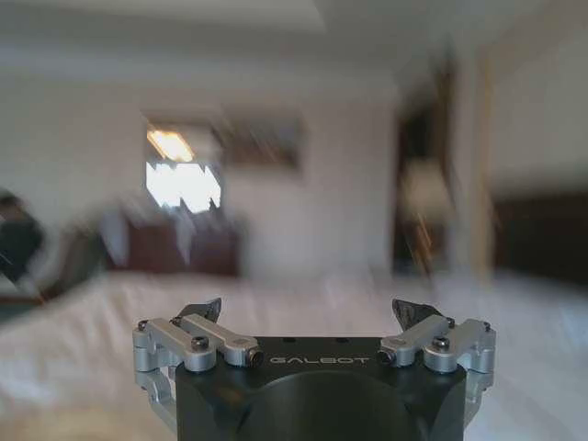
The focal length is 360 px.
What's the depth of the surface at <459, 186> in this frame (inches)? The surface at <459, 186> sits about 97.9 in away.
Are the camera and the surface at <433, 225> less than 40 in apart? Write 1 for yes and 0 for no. 0
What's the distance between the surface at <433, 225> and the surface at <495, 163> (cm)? approx 59.0 cm
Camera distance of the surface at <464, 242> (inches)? Roughly 94.8 in.
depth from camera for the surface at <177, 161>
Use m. Looks like 3.632 m.
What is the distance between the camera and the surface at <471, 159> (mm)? 2355 mm, roughly.
